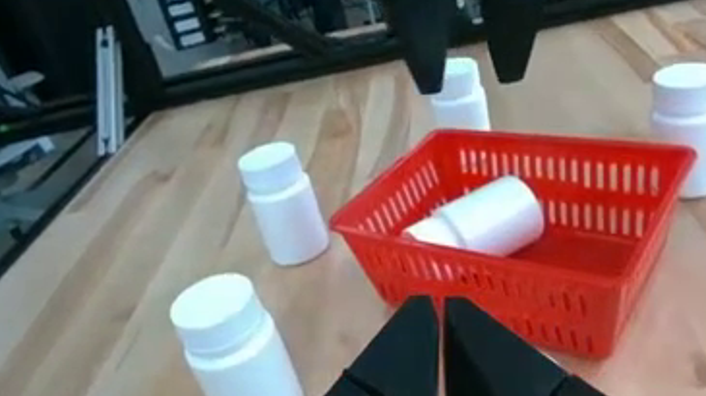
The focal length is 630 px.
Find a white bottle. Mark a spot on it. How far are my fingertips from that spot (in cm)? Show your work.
Where the fingertips would meet: at (452, 328), depth ≈ 10.9 cm
White bottle: at (236, 358), depth ≈ 25.7 cm
Ahead = object depth - fingertip depth = 25.7 - 10.9 = 14.8 cm
Right of the fingertips ≈ -7.4 cm
Down from the fingertips ≈ 3.8 cm
Total distance = √(ahead² + right² + down²) = √(14.8² + (-7.4)² + 3.8²) = 17.0 cm
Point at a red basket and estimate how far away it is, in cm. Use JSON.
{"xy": [559, 290], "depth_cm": 25.2}
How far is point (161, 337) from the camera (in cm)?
36.8
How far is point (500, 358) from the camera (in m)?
0.08
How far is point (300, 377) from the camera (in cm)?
31.4
